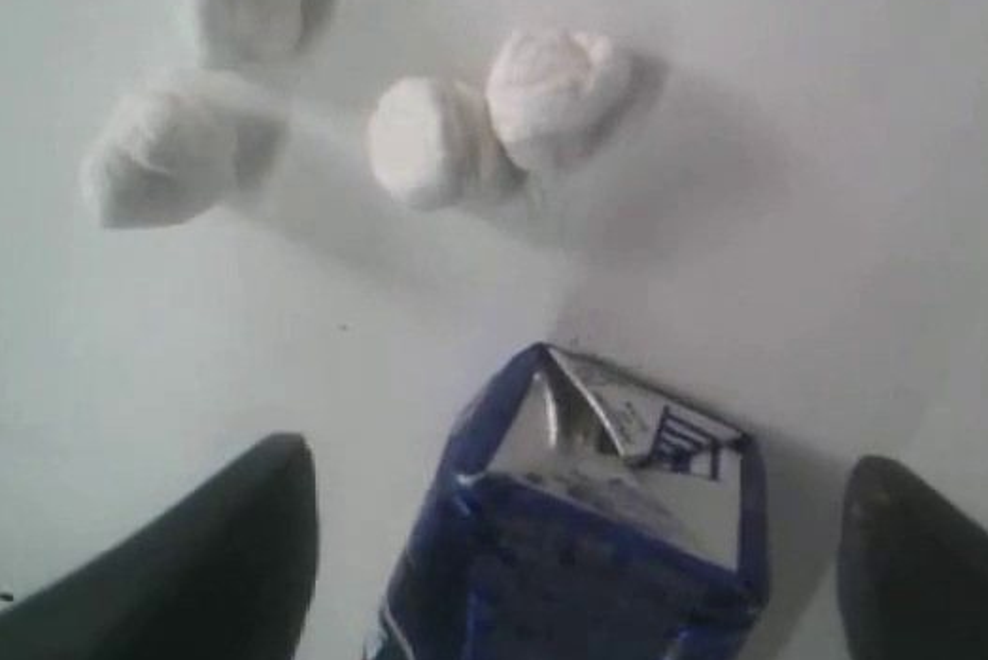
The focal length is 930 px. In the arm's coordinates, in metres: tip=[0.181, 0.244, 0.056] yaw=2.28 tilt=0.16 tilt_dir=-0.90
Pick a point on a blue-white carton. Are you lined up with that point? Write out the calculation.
Blue-white carton: pixel (588, 594)
Going straight down, the gripper lands at: (581, 516)
Error right in the picture ≈ 0.003 m
Error up in the picture ≈ -0.008 m
Picture right, in the arm's axes = (cos(yaw), sin(yaw)) = (cos(2.28), sin(2.28)) = (-0.651, 0.759)
Picture up, in the arm's axes = (-sin(yaw), cos(yaw)) = (-0.759, -0.651)
Move = error right × picture right + error up × picture up = 0.003 × (-0.651, 0.759) + (-0.008) × (-0.759, -0.651) = (0.004, 0.007) m
Goal = tip + move = (0.181, 0.244) + (0.004, 0.007) = (0.185, 0.251) m
Length of the move = √(0.004² + 0.007²) = 0.008 m
Lined up (within 0.02 m)? 0.008 < 0.02, so yes
